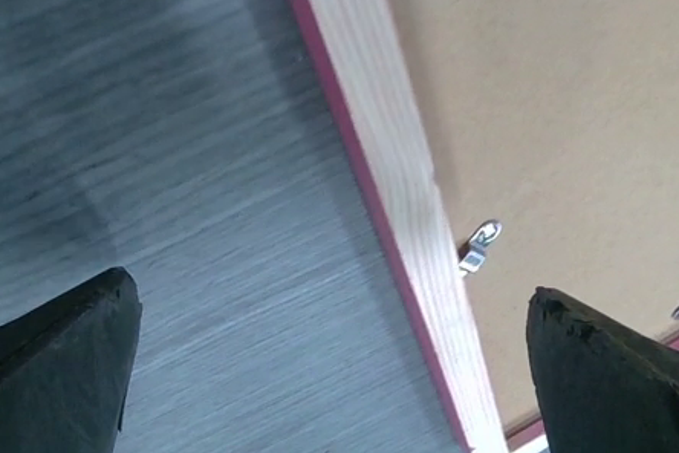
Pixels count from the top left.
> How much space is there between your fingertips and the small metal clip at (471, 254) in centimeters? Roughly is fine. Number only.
6
